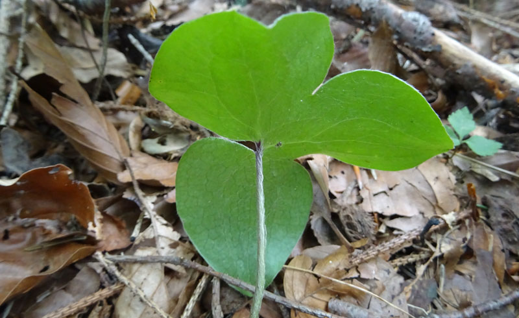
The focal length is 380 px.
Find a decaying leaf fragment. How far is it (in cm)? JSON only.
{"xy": [76, 110], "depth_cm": 14.3}
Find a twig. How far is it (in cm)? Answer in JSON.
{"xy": [398, 243], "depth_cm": 13.0}
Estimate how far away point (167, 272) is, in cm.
11.8
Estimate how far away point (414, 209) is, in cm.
14.2
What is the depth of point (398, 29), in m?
0.187
